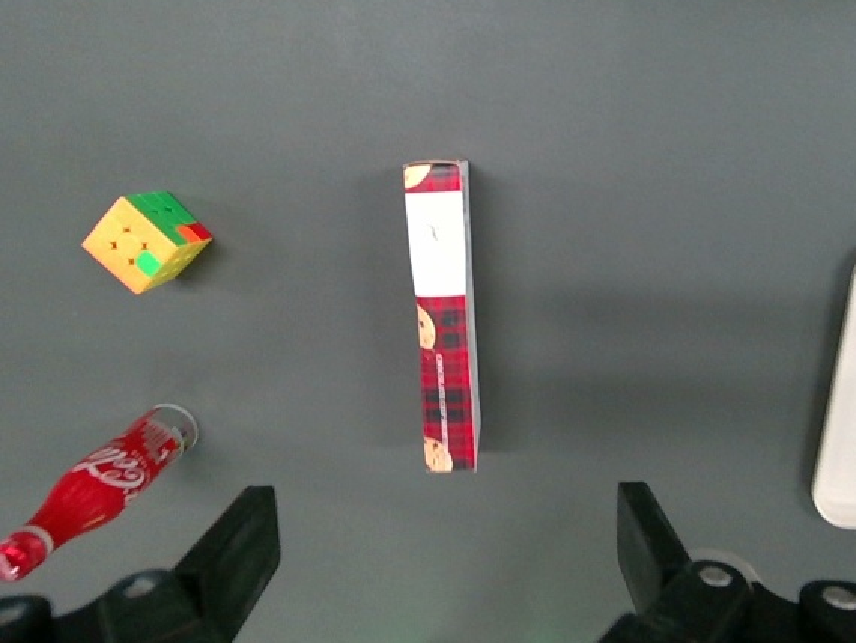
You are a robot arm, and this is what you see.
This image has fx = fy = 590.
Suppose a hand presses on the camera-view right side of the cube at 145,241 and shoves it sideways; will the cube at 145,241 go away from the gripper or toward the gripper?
away from the gripper

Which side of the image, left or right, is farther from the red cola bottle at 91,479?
right

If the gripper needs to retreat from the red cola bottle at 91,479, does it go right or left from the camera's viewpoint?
right

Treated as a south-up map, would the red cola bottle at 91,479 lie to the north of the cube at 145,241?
yes

